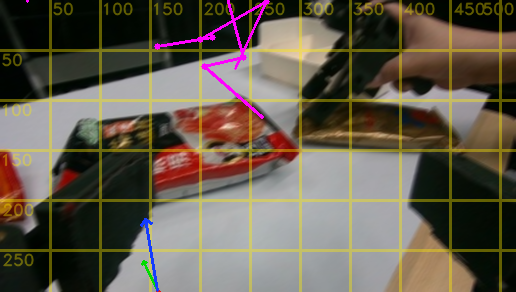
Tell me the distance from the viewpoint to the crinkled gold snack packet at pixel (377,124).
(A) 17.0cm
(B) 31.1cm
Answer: B
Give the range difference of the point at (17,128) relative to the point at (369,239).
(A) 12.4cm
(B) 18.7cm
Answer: A
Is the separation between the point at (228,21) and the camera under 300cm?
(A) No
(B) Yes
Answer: B
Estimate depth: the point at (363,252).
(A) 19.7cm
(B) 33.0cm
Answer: A
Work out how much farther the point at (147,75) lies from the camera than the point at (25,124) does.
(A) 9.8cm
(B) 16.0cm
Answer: B
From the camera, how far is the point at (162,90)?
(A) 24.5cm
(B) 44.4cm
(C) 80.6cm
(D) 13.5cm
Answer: B
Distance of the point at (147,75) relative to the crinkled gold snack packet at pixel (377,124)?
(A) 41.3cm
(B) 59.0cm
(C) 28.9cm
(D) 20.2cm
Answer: A
